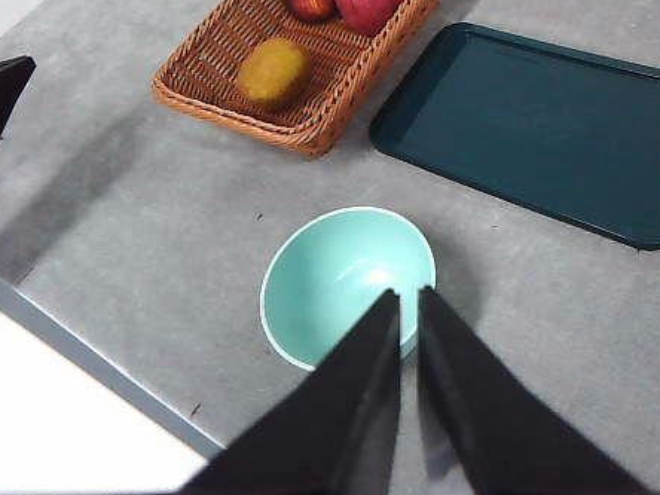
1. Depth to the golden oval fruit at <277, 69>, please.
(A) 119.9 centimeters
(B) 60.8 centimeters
B
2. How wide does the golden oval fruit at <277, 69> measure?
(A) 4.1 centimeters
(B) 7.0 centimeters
B
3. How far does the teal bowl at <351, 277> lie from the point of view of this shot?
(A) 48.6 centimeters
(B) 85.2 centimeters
A
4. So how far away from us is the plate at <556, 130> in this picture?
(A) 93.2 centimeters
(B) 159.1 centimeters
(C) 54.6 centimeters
C
